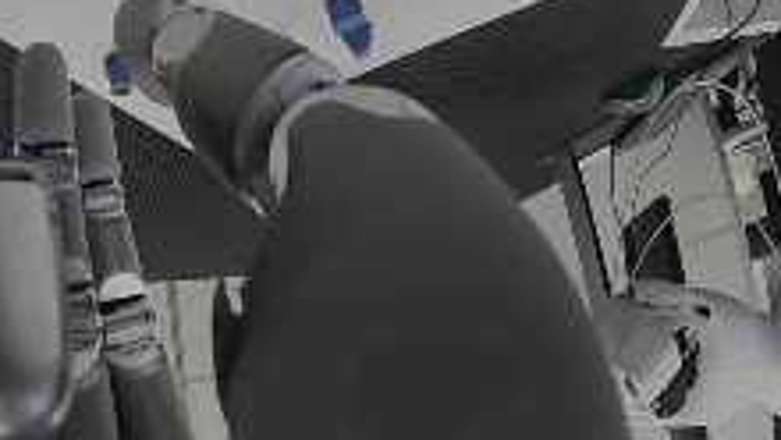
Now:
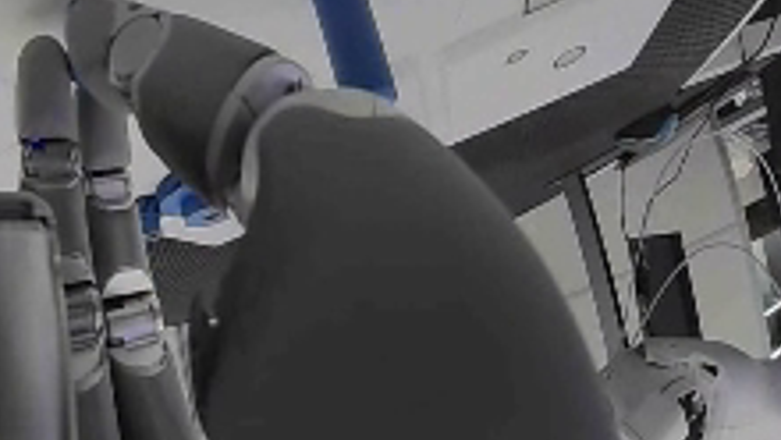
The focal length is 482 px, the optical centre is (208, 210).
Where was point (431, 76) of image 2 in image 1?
out of view
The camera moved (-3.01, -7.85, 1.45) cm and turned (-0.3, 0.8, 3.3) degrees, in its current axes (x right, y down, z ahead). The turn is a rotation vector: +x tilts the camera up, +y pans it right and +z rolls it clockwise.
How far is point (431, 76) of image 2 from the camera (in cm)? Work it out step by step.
In image 1: out of view, so can't triangulate
Depth by eye ≈ 22.7 cm
